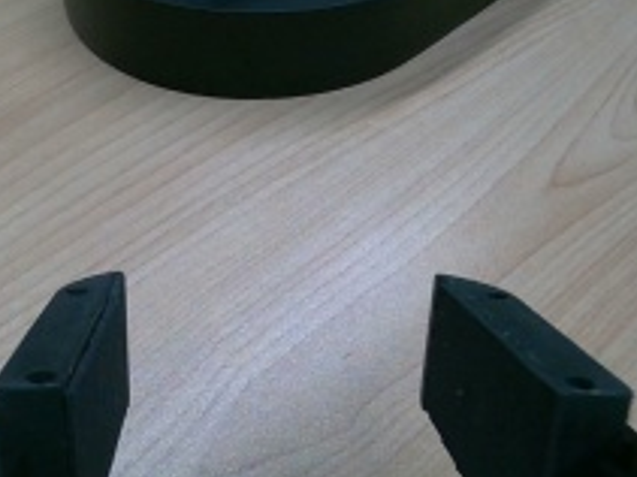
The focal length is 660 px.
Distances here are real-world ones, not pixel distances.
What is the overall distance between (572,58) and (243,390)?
16.6cm

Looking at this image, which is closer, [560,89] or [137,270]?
[137,270]

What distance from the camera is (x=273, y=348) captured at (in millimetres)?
154

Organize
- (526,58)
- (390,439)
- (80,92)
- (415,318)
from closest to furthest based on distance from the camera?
(390,439) → (415,318) → (80,92) → (526,58)

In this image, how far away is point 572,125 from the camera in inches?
8.53

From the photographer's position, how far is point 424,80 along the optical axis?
0.227 m

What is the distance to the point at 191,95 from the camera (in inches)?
8.47

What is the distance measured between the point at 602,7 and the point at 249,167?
0.152 metres

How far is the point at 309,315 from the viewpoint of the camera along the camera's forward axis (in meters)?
0.161

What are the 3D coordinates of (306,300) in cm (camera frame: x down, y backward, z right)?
(1.6, -16.5, -0.4)

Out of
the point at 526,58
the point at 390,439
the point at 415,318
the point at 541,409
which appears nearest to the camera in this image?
the point at 541,409

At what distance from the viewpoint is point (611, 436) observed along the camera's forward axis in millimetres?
74

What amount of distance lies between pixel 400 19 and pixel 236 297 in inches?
4.24

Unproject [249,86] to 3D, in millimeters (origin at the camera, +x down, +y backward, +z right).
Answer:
(-48, -212, -23)

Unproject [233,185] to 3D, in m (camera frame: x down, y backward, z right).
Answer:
(-0.015, -0.189, -0.025)

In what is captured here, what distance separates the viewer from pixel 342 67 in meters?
0.216

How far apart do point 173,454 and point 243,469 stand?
1.5 centimetres

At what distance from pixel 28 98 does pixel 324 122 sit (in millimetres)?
98

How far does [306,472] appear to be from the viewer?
0.135 m

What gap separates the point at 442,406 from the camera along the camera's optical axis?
0.099 m

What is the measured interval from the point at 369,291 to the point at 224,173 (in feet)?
0.186

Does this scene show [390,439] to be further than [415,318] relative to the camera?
No

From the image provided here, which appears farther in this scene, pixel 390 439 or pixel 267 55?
pixel 267 55
